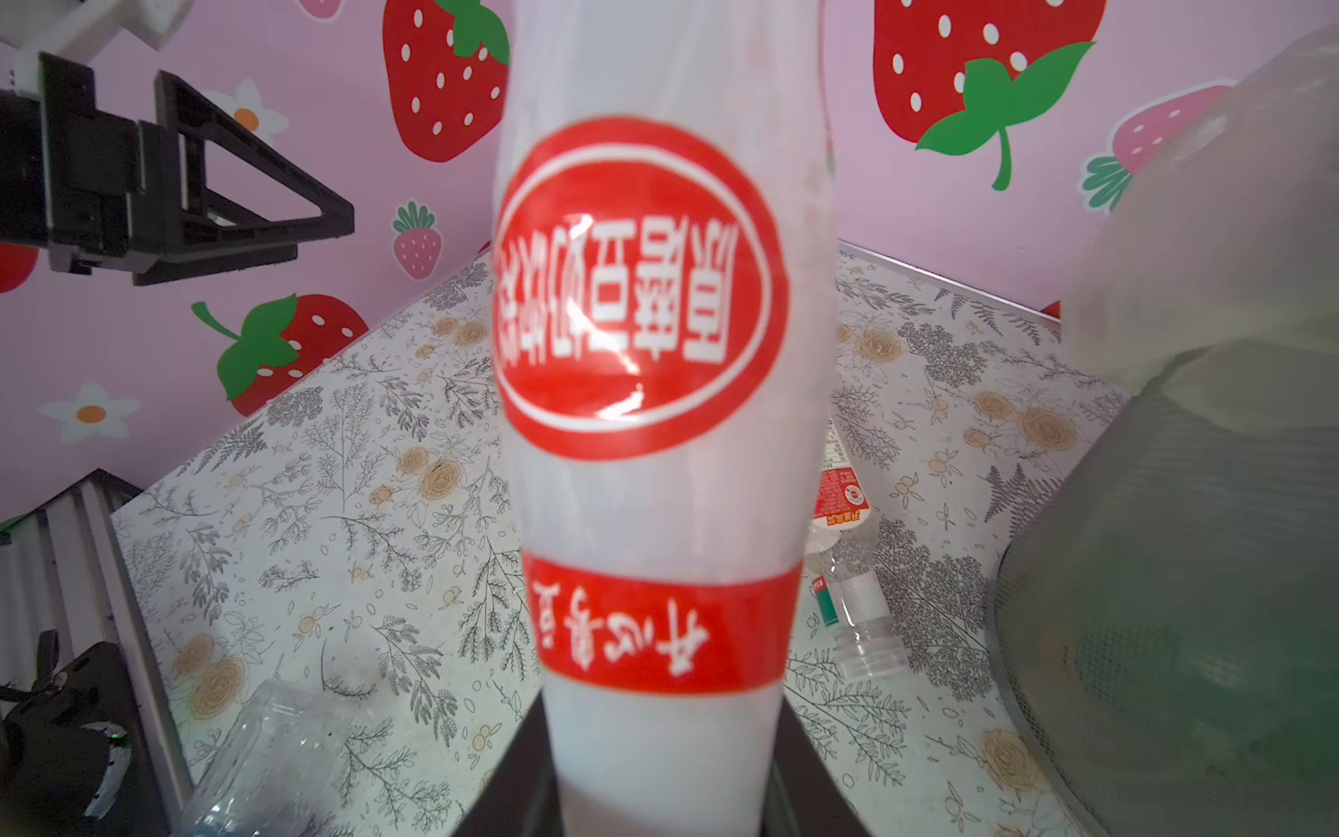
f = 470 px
Not the pixel distance, the real one: how far is the red-and-white bottle seen at [667, 236] from the red oval label seen at [644, 289]? Measure in m.
~0.006 m
i wonder if the red oval label seen at [644, 289] is wider than 0.02 m
yes
How far does the red oval label seen at [644, 289] lie from the point of view of this shot? Measure in m.
~0.054 m
